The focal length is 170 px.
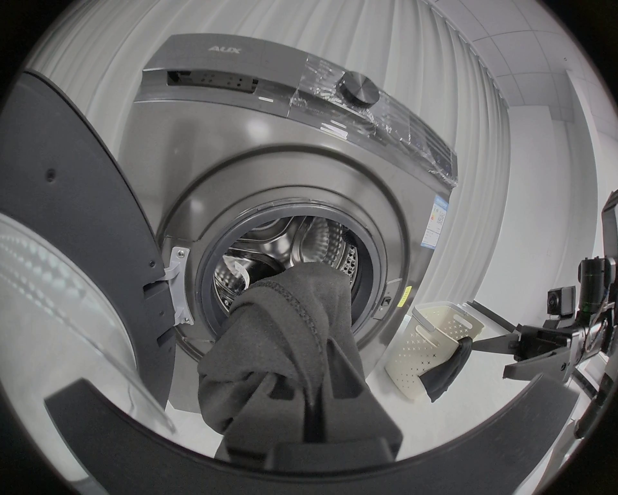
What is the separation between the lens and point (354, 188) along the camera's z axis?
0.237 meters

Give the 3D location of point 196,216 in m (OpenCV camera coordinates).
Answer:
(-0.141, -0.039, 0.186)

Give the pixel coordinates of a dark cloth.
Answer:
[448, 374]

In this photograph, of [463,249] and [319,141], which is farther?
[463,249]

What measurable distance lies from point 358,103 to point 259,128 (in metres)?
0.133

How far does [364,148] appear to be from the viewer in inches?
8.18

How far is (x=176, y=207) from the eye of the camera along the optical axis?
0.169 metres

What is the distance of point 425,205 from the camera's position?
0.276 meters

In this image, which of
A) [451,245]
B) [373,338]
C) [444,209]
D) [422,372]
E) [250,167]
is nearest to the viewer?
[250,167]

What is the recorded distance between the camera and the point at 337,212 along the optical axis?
232 mm

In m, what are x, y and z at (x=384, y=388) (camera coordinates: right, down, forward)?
(0.320, 0.591, 0.532)

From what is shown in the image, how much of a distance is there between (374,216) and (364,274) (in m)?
0.128

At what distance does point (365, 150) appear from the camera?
20.9 cm

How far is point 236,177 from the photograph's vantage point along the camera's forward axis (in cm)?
18.7

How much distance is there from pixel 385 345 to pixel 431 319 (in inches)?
17.95

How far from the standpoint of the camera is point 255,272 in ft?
1.759

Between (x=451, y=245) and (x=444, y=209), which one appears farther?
(x=451, y=245)
